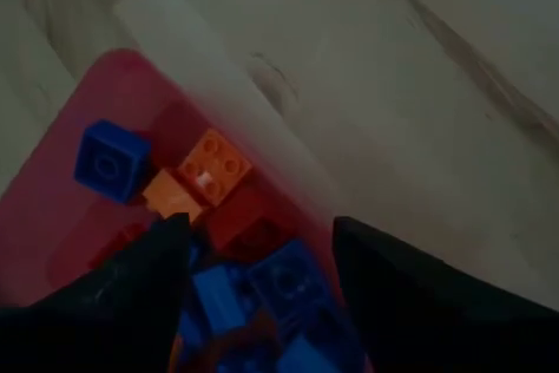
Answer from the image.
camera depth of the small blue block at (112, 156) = 8 in
